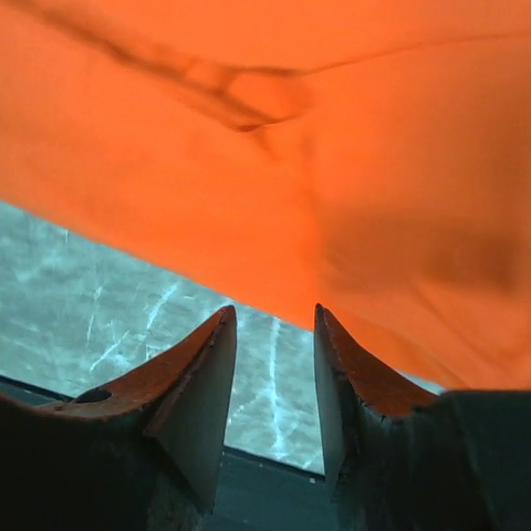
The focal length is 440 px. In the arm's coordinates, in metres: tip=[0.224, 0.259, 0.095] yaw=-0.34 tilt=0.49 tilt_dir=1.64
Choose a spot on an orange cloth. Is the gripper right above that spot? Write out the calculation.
Orange cloth: at (414, 166)
Spot straight below the gripper: (311, 238)
Gap right in the image ~ 0.045 m
Gap up in the image ~ 0.039 m
Image right, in the arm's axes = (cos(yaw), sin(yaw)) = (cos(-0.34), sin(-0.34)) = (0.943, -0.333)
Image up, in the arm's axes = (-sin(yaw), cos(yaw)) = (0.333, 0.943)
Move = gap right * image right + gap up * image up = 0.045 * (0.943, -0.333) + 0.039 * (0.333, 0.943) = (0.055, 0.022) m
New position = tip + move = (0.224, 0.259) + (0.055, 0.022) = (0.279, 0.281) m
Distance to move = sqrt(0.055**2 + 0.022**2) = 0.059 m
Lined up (within 0.02 m)? 0.059 >= 0.02, so no
